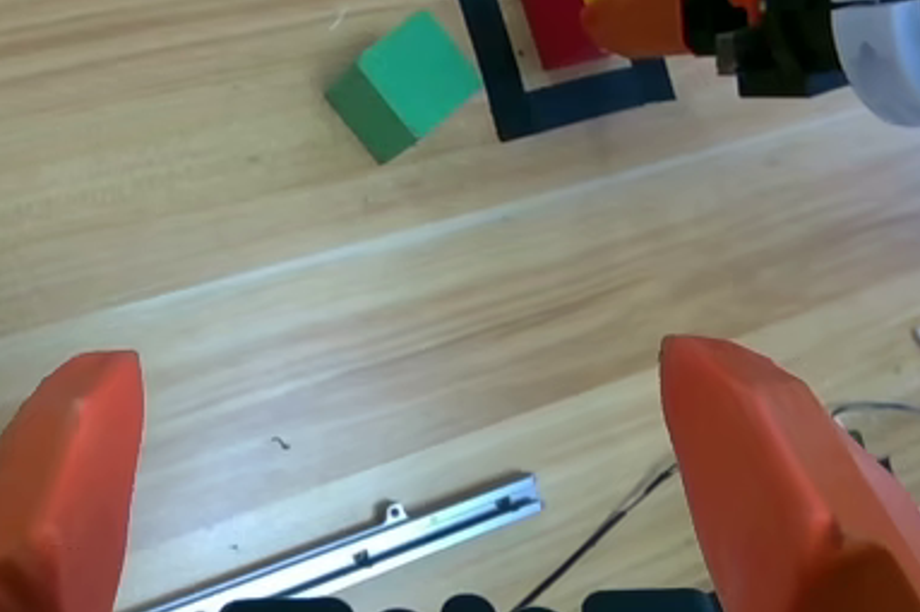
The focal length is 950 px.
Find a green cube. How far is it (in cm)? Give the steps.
Position in the image: (414, 78)
Opposite edges: (351, 129), (456, 45)
Span in the image = √((456 - 351)² + (129 - 45)²) = 134 px
True span ≈ 5.4 cm
Depth = focal length × true span / span in the image = 950 × 5.4 / 134 = 38.3 cm
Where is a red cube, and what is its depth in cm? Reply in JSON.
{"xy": [553, 1], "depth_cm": 41.7}
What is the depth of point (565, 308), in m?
0.428
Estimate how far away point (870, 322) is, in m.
0.485
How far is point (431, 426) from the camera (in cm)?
40.2
